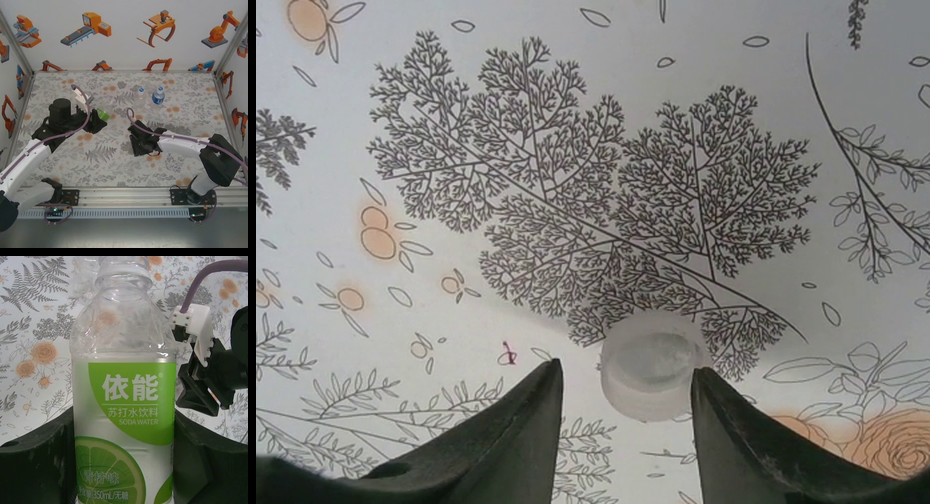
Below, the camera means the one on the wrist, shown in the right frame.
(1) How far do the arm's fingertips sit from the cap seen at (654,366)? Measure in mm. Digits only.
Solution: 17
